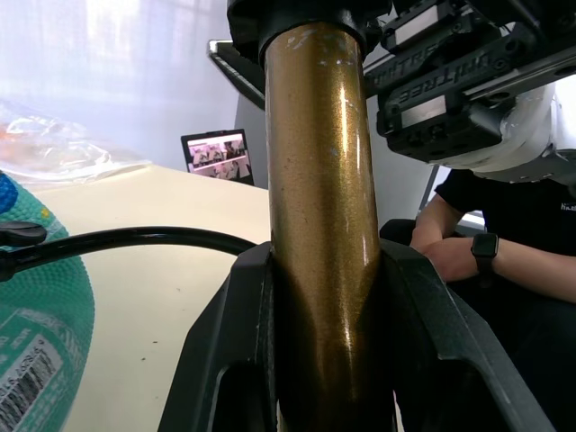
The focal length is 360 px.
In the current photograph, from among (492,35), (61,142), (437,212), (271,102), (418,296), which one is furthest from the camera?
(437,212)

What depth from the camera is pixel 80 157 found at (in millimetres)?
497

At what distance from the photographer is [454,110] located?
12.0cm

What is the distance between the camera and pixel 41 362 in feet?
0.385

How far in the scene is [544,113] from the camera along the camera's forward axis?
0.135 meters

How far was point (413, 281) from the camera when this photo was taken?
67 millimetres

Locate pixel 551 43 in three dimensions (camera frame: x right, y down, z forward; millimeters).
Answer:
(74, -48, 97)

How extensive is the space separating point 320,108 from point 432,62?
77 millimetres

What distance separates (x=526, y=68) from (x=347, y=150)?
2.84 inches

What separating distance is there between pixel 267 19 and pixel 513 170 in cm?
15.8

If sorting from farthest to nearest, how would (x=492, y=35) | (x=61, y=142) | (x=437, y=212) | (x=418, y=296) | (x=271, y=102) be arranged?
1. (x=437, y=212)
2. (x=61, y=142)
3. (x=492, y=35)
4. (x=271, y=102)
5. (x=418, y=296)

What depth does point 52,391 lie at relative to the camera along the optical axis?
120mm

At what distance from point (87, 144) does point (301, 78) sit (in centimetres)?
55.2

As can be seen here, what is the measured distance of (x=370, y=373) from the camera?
0.069 m

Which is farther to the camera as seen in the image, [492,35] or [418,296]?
[492,35]

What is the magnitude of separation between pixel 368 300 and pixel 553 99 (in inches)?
5.60

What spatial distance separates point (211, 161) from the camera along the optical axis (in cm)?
91.7

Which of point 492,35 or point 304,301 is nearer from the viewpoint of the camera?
point 304,301

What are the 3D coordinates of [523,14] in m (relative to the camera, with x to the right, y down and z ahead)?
(0.063, -0.053, 0.092)

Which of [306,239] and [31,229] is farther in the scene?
[31,229]

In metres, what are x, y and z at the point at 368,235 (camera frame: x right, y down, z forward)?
(0.018, 0.004, 0.075)

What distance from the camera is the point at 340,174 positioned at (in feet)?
0.248
